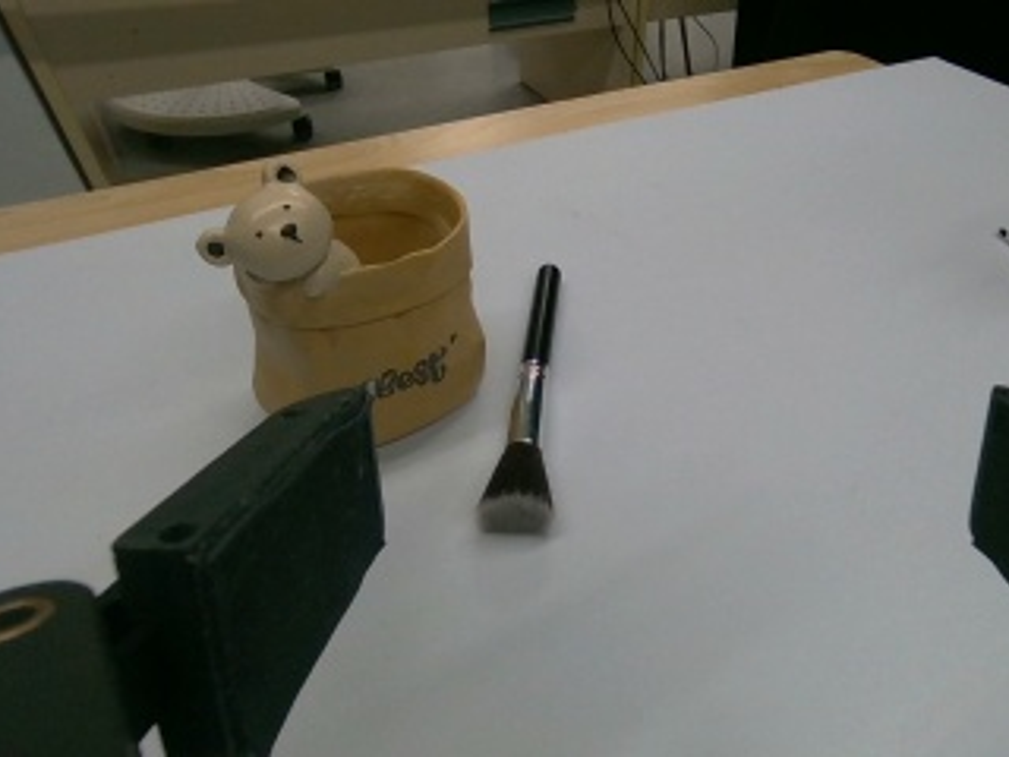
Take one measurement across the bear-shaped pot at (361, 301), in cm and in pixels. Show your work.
True size ≈ 7.1 cm
Edge pixels: (249, 314), (471, 285)
Size in pixels = √((471 − 249)² + (314 − 285)²) = 224 px
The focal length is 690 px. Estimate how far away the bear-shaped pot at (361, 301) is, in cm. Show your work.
Distance = focal length × true size ÷ size in pixels = 690 × 7.1 ÷ 224 = 21.9 cm
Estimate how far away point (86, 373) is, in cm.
27.9
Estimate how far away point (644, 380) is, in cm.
29.3
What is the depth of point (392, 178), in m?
0.255
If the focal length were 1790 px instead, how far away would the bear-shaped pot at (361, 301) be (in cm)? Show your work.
Distance = focal length × true size ÷ size in pixels = 1790 × 7.1 ÷ 224 = 56.7 cm
